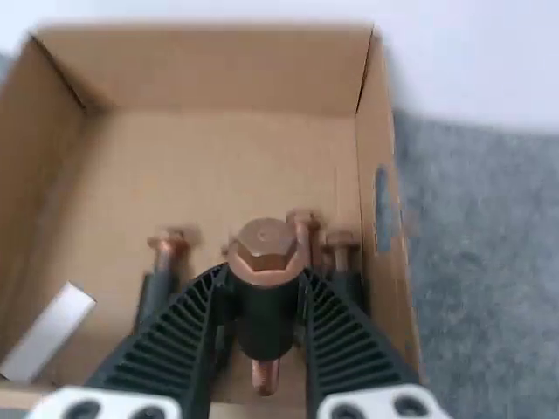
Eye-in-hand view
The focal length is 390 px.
distance from camera to the sleeved bolt @ (264, 249): 0.113 m.
the point at (407, 85) depth estimate: 0.259 m.
depth order the point at (299, 283) vs the point at (263, 152) - farther: The point at (263, 152).
straight-line distance the point at (311, 229) to the point at (299, 283): 0.110 m.
viewer distance to the point at (299, 92): 0.252 m.
